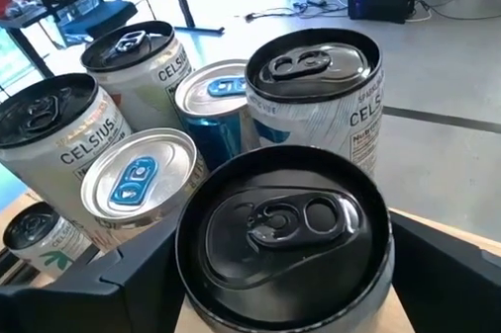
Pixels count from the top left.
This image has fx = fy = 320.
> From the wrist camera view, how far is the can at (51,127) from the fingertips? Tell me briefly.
I'd put it at 11.2 cm.
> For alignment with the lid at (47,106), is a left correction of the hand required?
Yes
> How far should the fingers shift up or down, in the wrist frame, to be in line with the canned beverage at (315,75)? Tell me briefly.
You need 4.5 cm up.
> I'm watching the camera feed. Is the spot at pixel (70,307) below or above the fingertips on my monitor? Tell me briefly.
The spot at pixel (70,307) appears below the fingertips in the photo.
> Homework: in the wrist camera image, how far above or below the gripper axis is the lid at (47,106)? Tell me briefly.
Approximately 3.0 cm up.
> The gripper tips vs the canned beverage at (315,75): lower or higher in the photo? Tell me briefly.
The gripper tips are lower in the photo.
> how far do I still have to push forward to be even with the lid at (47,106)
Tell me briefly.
About 5.3 cm.
